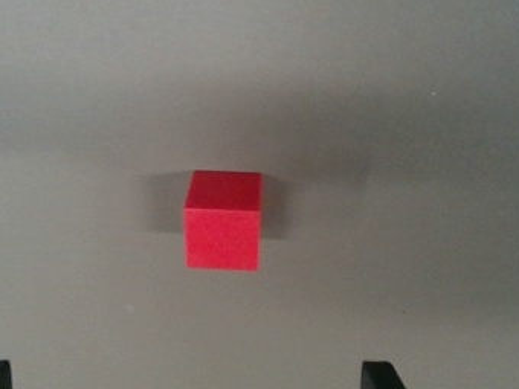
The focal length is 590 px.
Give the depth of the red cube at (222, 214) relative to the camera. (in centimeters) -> Around 26.0 cm.
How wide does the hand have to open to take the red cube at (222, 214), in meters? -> Close to 0.034 m.
